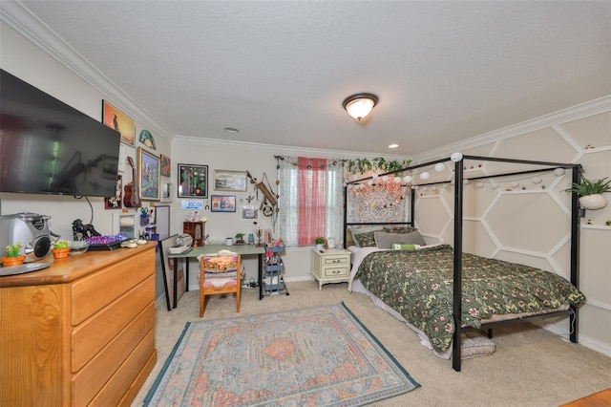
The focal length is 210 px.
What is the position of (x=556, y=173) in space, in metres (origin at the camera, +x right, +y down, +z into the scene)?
(2.77, -0.33, 2.33)

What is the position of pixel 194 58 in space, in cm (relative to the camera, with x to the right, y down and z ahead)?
(-82, -106, 154)

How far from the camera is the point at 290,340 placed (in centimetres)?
218

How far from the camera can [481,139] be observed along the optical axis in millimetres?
3174

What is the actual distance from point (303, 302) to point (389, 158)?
127 inches

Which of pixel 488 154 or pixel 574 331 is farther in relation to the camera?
pixel 488 154

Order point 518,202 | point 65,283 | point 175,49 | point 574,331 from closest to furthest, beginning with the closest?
1. point 65,283
2. point 175,49
3. point 574,331
4. point 518,202

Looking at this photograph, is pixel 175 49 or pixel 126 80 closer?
pixel 175 49

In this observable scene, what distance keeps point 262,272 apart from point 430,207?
3.30 meters

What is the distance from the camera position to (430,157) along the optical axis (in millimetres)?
4094

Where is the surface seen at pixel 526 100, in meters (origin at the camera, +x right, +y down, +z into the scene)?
(2.21, -1.02, 2.10)

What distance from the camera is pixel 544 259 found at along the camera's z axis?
2.51 meters

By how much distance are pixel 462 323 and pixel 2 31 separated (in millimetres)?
3706

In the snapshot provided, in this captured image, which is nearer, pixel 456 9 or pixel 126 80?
pixel 456 9

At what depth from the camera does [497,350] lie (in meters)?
2.08

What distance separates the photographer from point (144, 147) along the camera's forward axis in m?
2.59

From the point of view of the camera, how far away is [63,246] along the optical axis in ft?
3.93

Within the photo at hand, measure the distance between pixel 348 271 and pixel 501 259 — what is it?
213 cm

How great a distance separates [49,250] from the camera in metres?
1.21

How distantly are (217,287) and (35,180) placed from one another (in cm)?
192

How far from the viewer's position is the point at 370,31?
1.27 meters

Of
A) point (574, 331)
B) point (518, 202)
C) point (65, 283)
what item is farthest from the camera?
point (518, 202)

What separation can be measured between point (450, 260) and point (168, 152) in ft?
14.5
